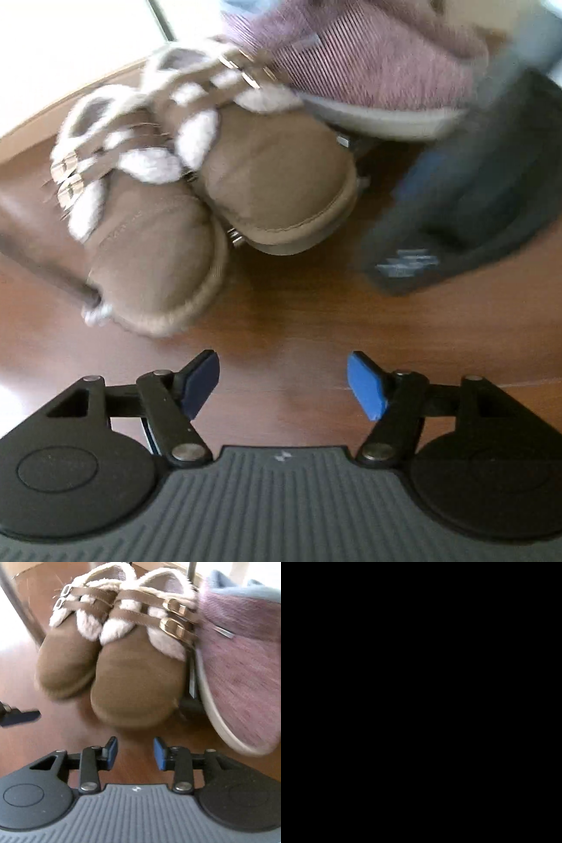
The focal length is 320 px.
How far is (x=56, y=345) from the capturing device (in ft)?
1.49

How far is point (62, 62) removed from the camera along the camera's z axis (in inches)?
18.12

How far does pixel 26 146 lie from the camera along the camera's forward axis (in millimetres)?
762

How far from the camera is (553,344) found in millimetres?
265

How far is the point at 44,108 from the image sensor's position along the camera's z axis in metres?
0.60

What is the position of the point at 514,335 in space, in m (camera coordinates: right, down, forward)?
(0.258, 0.060, 0.279)

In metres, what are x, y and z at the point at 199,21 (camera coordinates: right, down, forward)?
(-0.140, -0.437, 0.391)

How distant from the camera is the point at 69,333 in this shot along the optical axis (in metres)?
0.46

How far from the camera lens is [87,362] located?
0.43 metres

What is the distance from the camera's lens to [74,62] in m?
0.47

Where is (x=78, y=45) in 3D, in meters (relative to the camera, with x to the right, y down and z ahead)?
(-0.428, -0.496, 0.422)

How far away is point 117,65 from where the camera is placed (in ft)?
1.61
